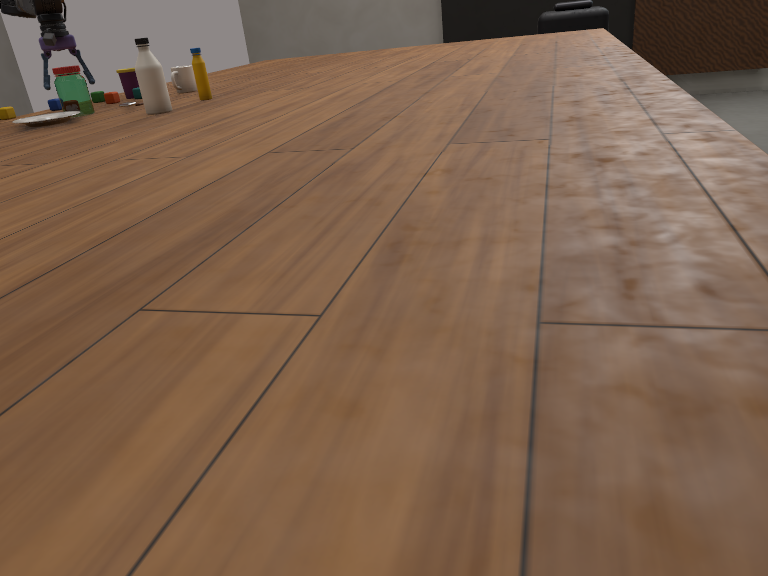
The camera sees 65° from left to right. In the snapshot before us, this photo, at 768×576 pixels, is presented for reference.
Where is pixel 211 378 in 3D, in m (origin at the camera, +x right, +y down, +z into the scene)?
(-0.097, 0.051, 0.337)

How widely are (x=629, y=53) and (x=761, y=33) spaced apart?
4.38m

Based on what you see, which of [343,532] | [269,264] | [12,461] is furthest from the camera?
[269,264]

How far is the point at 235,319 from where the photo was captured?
0.40 m

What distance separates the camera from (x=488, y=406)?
28.8cm

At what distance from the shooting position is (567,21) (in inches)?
153.32

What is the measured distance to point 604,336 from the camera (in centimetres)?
33.5

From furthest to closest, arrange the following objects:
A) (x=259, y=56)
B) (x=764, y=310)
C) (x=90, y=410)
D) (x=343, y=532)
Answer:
(x=259, y=56) > (x=764, y=310) > (x=90, y=410) > (x=343, y=532)

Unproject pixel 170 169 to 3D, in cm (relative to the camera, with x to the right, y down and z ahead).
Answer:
(-31.5, -17.5, 88.1)

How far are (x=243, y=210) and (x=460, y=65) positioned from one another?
1.48 m

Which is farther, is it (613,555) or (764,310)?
(764,310)

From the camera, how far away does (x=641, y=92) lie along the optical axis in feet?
3.54

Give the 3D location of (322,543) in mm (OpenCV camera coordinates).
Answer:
(-23, 95, 223)

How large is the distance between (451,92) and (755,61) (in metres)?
5.08

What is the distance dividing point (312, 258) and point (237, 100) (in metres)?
1.30

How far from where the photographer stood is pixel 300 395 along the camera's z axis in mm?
313

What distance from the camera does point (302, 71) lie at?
2381mm

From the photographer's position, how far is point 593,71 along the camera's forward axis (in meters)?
1.43

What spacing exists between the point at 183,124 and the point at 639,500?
4.235 feet

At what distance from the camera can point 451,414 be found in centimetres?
28.5

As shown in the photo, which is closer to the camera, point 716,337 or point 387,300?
point 716,337

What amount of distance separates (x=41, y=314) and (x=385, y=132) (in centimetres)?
65.2

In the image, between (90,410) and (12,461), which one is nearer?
(12,461)
